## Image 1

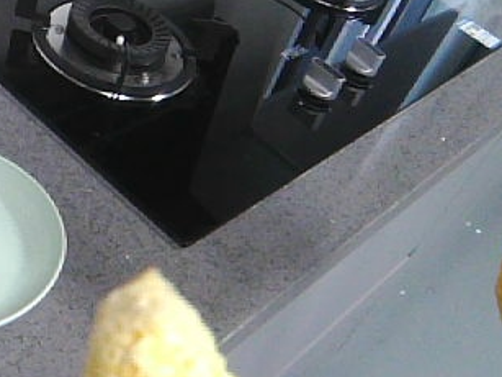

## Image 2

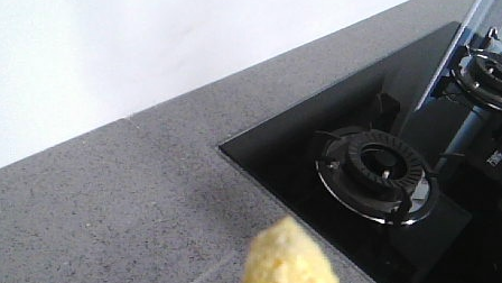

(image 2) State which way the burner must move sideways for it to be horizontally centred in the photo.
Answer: left
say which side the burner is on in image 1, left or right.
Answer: left
